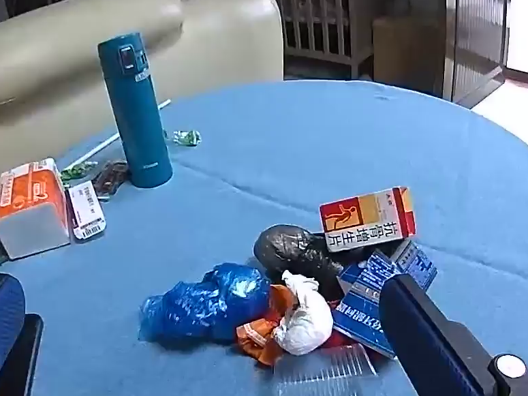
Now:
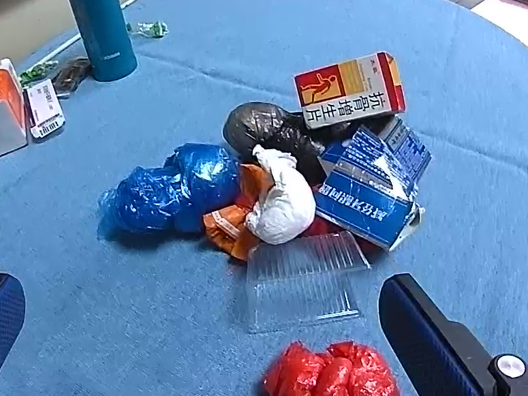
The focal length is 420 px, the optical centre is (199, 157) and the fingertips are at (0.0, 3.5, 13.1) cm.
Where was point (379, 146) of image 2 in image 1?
[390, 268]
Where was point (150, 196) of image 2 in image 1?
[192, 308]
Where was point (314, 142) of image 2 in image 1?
[334, 263]
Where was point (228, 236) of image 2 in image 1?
[256, 345]
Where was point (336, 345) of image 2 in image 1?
out of view
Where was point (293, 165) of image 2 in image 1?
[315, 289]
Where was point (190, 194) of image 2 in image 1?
[226, 308]
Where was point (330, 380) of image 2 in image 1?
out of view
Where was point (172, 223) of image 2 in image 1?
[209, 332]
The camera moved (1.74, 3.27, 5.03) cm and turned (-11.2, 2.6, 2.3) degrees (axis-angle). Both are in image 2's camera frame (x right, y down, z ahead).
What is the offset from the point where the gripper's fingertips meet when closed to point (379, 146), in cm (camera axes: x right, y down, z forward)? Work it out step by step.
Same point in image 1: (390, 268)
Lens distortion: too large to triangulate
Depth by eye: about 30.7 cm
Right of the camera: about 14.1 cm
Down from the camera: about -0.8 cm
From the fingertips = (right, down, depth) - fingertips = (14.1, -0.8, 30.7) - (0.0, 3.5, 13.1) = (14.1, -4.3, 17.6) cm
Between the fingers? no
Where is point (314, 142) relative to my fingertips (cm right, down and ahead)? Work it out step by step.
Same point in image 1: (334, 263)
Lens distortion: too large to triangulate
Depth by eye: about 34.2 cm
Right of the camera: about 9.6 cm
Down from the camera: about -1.2 cm
From the fingertips = (right, down, depth) - fingertips = (9.6, -1.2, 34.2) - (0.0, 3.5, 13.1) = (9.6, -4.7, 21.1) cm
Between the fingers? no
